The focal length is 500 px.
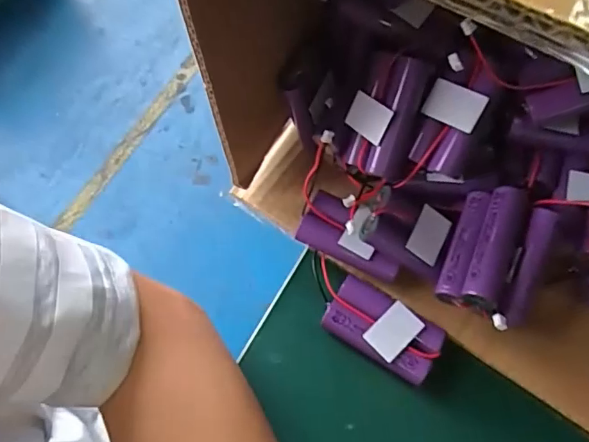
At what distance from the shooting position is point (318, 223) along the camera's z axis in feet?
1.00

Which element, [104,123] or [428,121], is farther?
[104,123]

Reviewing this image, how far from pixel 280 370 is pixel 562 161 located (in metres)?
0.21

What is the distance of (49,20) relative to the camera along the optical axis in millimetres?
1431

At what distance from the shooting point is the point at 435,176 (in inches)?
11.25

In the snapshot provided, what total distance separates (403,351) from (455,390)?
42 mm

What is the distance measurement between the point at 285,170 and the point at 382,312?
118 millimetres

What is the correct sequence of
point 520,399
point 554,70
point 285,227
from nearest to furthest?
point 554,70 < point 520,399 < point 285,227

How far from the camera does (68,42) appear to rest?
4.733 ft

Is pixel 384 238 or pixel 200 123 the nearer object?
pixel 384 238

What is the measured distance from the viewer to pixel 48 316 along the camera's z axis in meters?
0.20

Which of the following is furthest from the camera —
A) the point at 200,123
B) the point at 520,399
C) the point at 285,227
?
the point at 200,123

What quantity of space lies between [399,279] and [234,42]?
21.9cm

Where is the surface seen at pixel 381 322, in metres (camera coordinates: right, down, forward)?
(0.050, 0.058, 0.287)

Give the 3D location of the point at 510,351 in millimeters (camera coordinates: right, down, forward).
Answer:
(124, 75, 289)

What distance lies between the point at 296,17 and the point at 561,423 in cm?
29.3

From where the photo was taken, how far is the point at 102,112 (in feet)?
4.33

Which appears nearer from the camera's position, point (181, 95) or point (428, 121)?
point (428, 121)

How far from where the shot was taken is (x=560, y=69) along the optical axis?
25.6 cm

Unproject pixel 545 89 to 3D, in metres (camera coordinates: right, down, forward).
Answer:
(0.131, -0.068, 0.262)

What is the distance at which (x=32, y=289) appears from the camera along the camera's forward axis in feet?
0.66

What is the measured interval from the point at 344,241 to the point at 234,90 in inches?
8.74

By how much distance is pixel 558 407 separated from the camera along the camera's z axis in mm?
279
